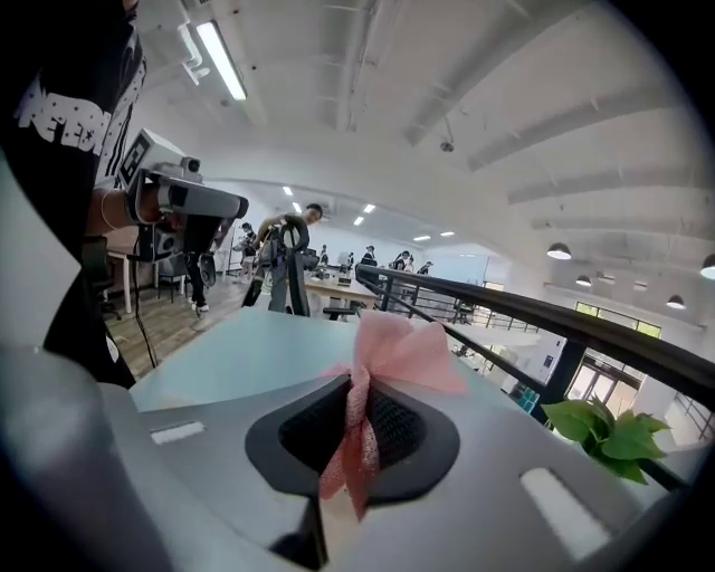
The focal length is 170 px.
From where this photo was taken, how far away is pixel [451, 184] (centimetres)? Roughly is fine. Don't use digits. Three hundred twenty-eight centimetres
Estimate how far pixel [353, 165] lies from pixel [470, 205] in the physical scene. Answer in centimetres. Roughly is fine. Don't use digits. Three hundred two centimetres
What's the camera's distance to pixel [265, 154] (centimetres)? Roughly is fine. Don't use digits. Two hundred forty-eight centimetres
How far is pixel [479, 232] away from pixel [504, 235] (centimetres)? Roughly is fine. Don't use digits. One hundred eleven centimetres
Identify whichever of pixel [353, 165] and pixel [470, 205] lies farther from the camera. Pixel [470, 205]
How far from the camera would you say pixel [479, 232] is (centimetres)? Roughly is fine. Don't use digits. Three hundred eighty-one centimetres
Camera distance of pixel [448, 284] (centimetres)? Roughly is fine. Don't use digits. Seventy-nine centimetres
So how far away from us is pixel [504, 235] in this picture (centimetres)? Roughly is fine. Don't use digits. Three hundred ninety-four centimetres
